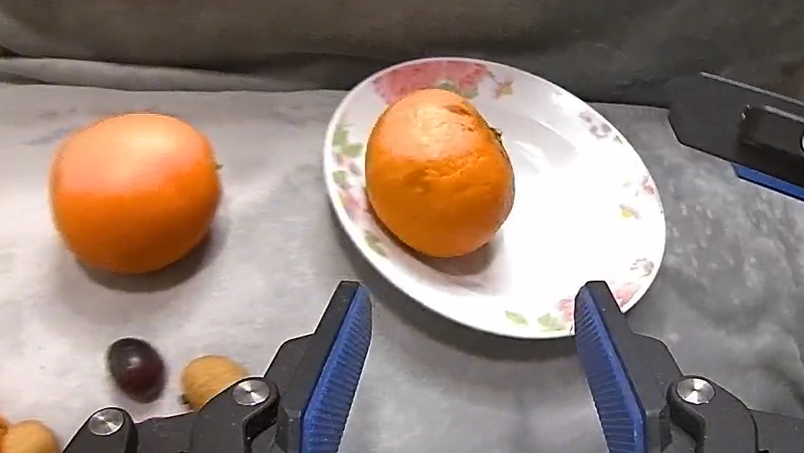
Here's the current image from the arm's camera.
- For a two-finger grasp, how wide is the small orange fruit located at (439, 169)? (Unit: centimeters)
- approx. 7.0 cm
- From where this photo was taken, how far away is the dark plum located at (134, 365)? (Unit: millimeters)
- approx. 143 mm
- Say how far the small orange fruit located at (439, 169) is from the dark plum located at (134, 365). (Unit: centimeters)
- approx. 13.9 cm
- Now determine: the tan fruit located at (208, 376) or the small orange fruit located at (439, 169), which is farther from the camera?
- the small orange fruit
